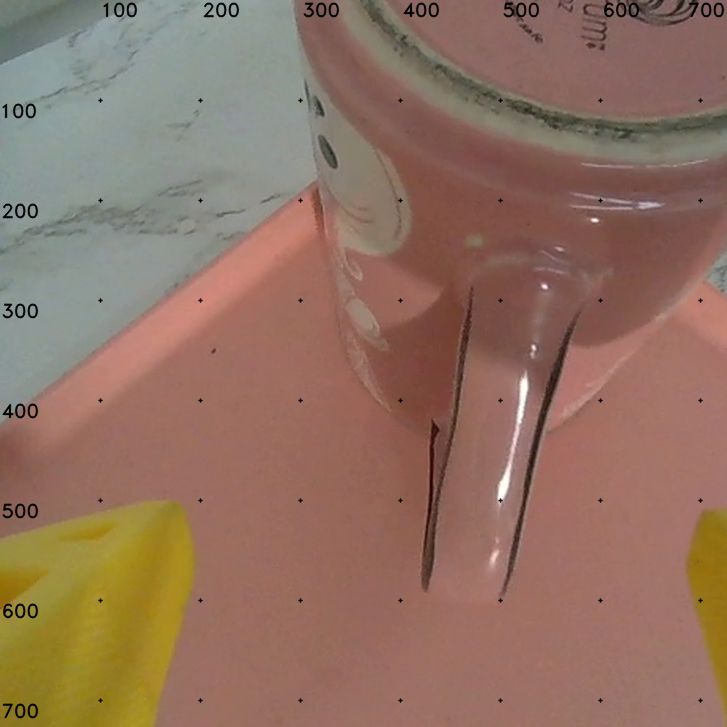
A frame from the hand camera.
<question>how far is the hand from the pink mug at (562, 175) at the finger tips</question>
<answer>Close to 5.6cm.</answer>
